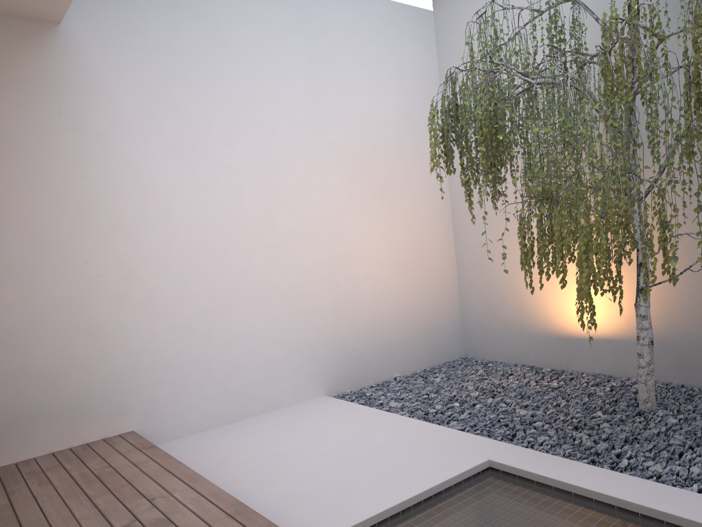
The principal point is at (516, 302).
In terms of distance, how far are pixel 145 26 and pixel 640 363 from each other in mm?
3794

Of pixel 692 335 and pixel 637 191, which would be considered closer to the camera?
pixel 637 191

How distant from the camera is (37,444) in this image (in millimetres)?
3318

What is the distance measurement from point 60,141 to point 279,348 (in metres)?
1.84

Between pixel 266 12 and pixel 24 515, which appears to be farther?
pixel 266 12

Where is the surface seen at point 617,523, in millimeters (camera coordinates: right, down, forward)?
(437, 890, 2327)

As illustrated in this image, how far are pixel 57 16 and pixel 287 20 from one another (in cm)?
145

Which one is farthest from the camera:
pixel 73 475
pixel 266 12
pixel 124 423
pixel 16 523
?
pixel 266 12

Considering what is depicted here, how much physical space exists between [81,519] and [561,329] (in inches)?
129

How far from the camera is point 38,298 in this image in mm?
3305

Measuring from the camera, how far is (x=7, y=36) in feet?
10.4

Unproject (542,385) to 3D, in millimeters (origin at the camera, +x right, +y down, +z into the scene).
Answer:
(234, 625, 4359)

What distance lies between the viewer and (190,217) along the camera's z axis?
386 cm

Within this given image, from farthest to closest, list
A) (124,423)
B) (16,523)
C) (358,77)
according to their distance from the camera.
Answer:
(358,77)
(124,423)
(16,523)

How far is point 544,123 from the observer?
2.76m

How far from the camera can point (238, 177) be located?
4.07 m

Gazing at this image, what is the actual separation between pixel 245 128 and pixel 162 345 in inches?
62.6

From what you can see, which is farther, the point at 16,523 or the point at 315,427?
the point at 315,427

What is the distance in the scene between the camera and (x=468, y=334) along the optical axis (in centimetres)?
556

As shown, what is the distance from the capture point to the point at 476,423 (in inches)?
144

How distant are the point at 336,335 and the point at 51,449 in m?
1.90

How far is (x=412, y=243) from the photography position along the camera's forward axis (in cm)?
516

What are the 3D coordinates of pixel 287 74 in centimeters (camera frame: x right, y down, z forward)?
(-172, -170, 430)
